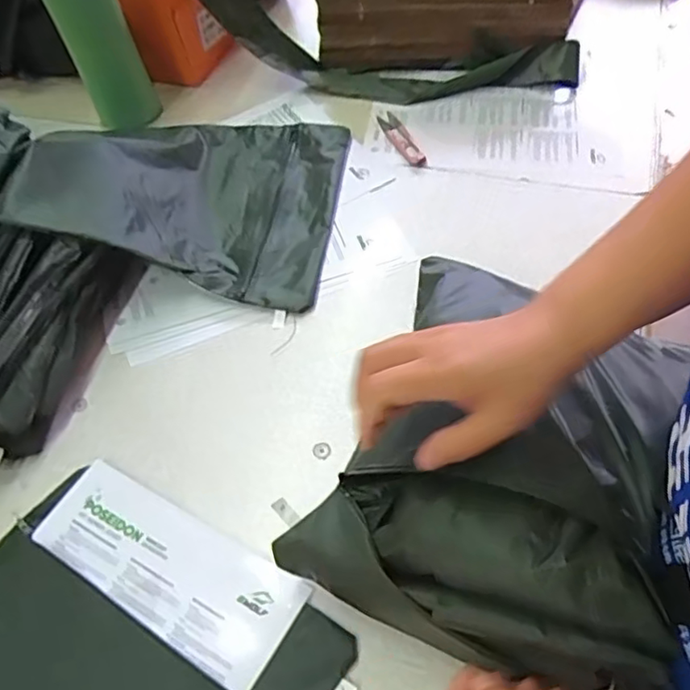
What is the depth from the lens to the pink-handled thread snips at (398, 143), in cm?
67.9
